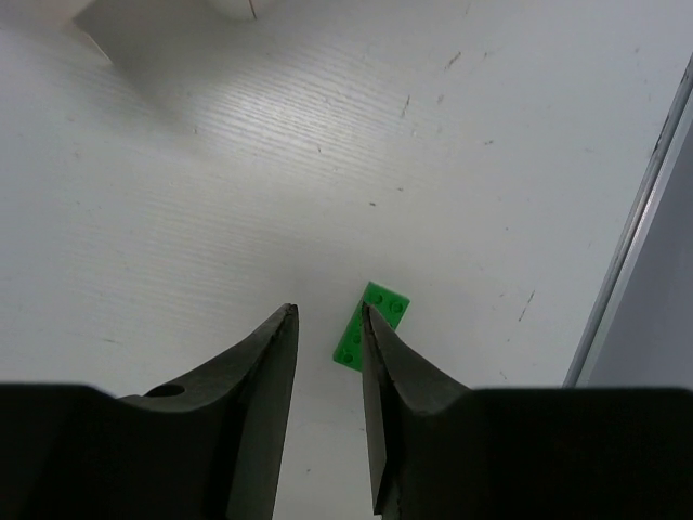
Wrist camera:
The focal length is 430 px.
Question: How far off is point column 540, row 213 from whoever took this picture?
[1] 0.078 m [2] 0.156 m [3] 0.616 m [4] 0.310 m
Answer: [4]

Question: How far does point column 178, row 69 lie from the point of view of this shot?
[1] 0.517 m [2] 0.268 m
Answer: [2]

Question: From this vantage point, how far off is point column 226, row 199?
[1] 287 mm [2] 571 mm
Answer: [1]

